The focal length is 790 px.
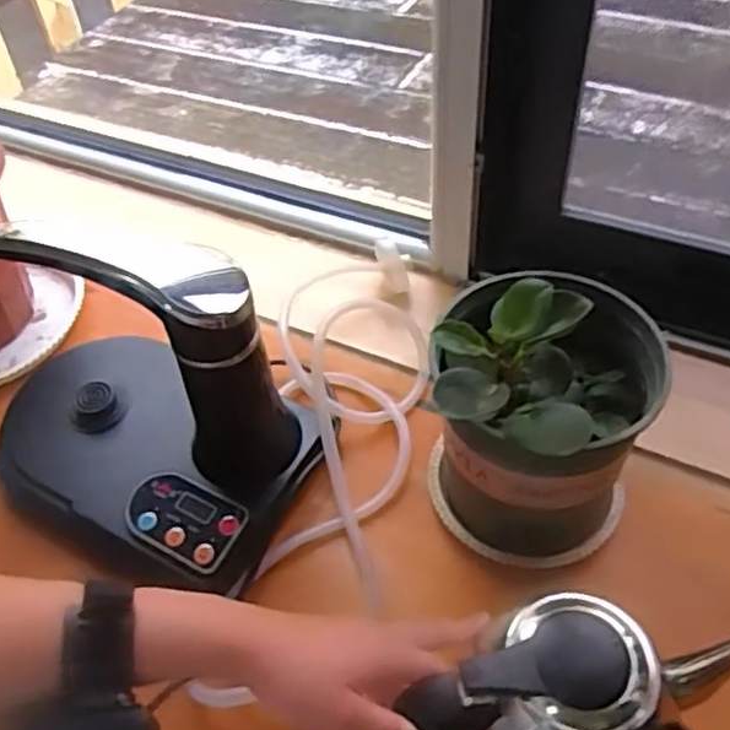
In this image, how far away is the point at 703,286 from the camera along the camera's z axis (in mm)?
739

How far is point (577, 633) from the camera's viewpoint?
444mm

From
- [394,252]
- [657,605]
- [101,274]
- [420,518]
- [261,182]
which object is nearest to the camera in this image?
[101,274]

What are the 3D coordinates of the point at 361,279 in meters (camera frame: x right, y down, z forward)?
(-0.004, -0.085, 0.777)

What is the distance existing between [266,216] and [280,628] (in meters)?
0.527

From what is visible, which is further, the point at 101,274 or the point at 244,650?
the point at 101,274

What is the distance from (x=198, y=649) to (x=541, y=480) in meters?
0.234

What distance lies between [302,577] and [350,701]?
0.201 meters

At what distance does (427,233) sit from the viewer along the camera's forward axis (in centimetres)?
81.6

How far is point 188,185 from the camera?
35.11 inches

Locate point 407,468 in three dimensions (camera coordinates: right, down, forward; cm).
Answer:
(3.6, 8.6, 66.6)

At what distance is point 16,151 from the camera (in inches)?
37.61

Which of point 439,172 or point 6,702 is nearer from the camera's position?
point 6,702

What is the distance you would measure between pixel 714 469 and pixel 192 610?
0.424m

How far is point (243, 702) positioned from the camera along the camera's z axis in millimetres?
517

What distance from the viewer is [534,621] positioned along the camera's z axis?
451mm

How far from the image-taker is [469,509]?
2.027 feet

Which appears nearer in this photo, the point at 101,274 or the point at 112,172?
the point at 101,274

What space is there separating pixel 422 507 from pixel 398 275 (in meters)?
0.238

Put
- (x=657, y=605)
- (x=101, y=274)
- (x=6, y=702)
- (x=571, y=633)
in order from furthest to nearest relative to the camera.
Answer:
(x=657, y=605) > (x=101, y=274) > (x=571, y=633) > (x=6, y=702)

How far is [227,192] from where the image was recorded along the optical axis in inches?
34.58

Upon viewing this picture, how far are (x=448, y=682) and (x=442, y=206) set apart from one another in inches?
18.99

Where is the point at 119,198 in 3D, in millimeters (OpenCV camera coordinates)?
(-291, -198, 917)
